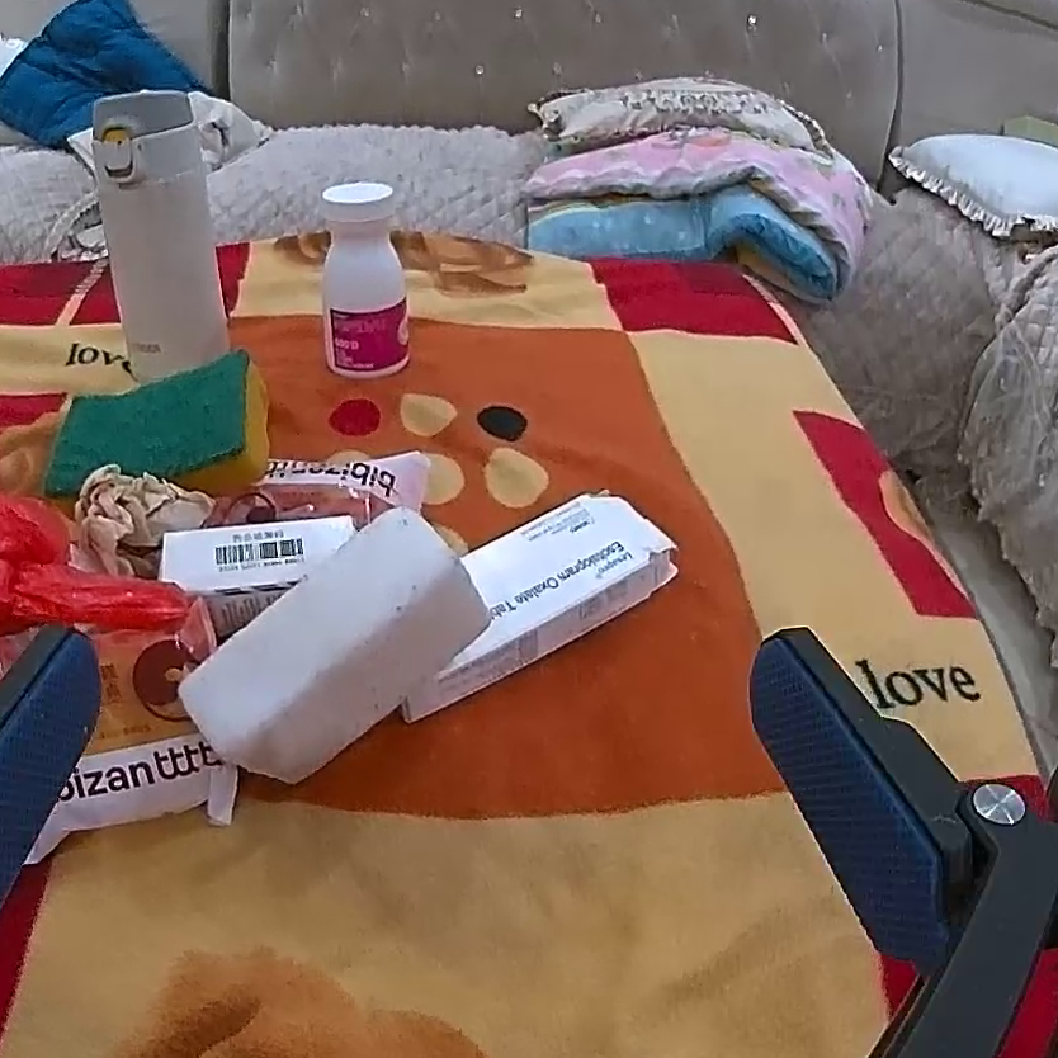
Relative to the white foam block at (382, 610), the pink-labelled bottle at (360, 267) in camera depth is farther.
For it to be horizontally centred in the picture, the pink-labelled bottle would have to travel to the right.
Toward the pink-labelled bottle, the white foam block at (382, 610) must move in the image in this vertical direction: up.
